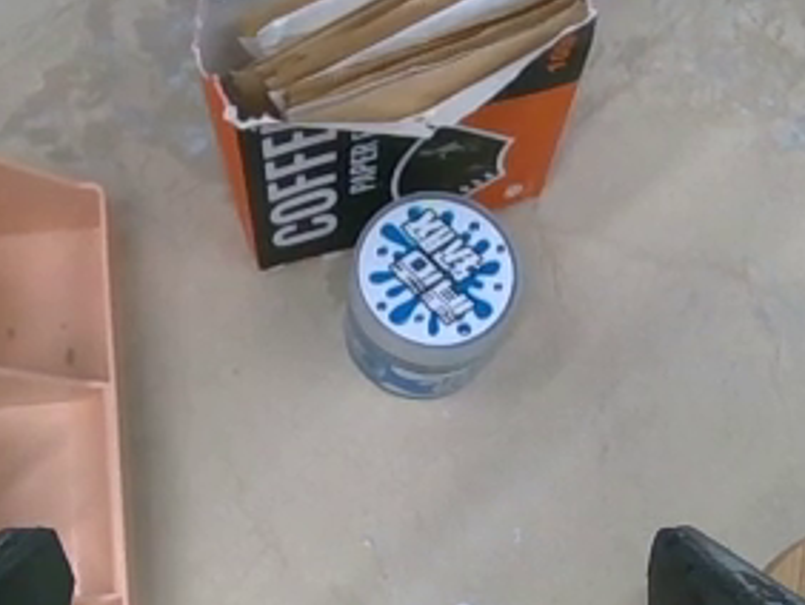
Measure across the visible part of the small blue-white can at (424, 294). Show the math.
Real span ≈ 6.0 cm
Opposite edges: (353, 283), (511, 309)
Span in the image = √((511 − 353)² + (309 − 283)²) = 160 px
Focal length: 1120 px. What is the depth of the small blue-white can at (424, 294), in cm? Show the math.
Depth = focal length × real span ÷ span in the image = 1120 × 6.0 ÷ 160 = 42.0 cm
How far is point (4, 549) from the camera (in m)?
0.13
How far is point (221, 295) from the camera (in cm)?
48.0
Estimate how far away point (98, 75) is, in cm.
50.3
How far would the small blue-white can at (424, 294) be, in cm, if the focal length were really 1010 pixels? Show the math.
Depth = focal length × real span ÷ span in the image = 1010 × 6.0 ÷ 160 = 37.9 cm
